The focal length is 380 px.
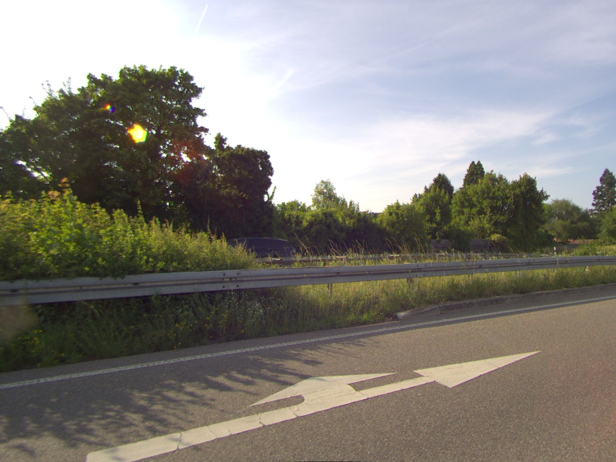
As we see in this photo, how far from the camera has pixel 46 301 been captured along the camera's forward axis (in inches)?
209

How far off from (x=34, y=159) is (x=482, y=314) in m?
24.7

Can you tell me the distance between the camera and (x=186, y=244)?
22.2 feet

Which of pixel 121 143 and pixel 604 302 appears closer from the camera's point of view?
pixel 604 302

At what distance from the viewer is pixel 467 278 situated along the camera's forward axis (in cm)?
813

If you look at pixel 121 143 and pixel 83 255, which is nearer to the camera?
pixel 83 255

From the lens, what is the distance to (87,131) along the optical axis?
21698 millimetres

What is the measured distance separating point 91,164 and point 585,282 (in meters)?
22.3

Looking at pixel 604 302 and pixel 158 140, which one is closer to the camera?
pixel 604 302

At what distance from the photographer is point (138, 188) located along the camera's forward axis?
21540 mm

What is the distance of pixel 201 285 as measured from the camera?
231 inches

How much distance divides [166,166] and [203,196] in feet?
10.6

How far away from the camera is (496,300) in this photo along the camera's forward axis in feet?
25.8

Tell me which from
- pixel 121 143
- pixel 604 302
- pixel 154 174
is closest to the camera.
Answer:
pixel 604 302

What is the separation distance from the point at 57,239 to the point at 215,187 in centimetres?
2260

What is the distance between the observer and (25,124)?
19.8 metres

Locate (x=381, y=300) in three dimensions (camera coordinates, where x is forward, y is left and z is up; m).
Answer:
(6.97, -1.37, -1.23)

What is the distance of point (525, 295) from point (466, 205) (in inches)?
1540

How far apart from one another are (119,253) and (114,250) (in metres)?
0.46

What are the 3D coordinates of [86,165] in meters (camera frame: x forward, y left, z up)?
(22.11, 12.44, 3.55)

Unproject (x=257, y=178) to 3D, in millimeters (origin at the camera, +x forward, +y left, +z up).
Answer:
(25554, 3322, 3363)

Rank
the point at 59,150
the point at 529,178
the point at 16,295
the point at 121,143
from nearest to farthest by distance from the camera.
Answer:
the point at 16,295
the point at 59,150
the point at 121,143
the point at 529,178

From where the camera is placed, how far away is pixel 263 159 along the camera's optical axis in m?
27.3
